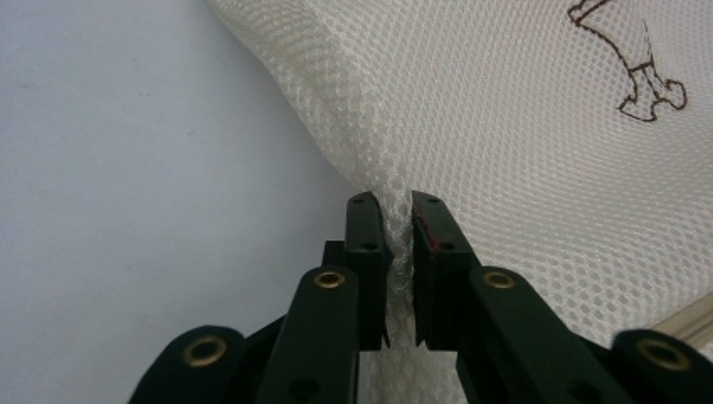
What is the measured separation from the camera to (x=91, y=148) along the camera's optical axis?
0.507 ft

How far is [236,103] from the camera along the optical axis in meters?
0.174

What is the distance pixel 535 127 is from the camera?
6.88 inches

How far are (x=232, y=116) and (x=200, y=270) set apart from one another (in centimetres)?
7.4

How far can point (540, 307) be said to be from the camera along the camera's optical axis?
6.3cm

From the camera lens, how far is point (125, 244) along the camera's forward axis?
0.448 feet

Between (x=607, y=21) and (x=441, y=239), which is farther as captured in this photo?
(x=607, y=21)

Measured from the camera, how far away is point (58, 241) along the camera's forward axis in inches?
5.31

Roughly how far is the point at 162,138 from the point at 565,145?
0.187m

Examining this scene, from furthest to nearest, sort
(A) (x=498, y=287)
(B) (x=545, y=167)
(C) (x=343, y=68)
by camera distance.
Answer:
(B) (x=545, y=167) > (C) (x=343, y=68) > (A) (x=498, y=287)

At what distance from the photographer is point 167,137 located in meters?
0.161

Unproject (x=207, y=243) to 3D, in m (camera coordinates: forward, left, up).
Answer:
(0.140, 0.057, -0.016)

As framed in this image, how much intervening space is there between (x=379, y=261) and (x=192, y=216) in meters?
0.098

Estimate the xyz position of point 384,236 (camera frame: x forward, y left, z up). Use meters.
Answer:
(0.091, -0.007, -0.009)

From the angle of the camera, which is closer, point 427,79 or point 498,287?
point 498,287

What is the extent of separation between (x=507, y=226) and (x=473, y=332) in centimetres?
8.6

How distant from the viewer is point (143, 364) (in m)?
0.119

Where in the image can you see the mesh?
(520,127)
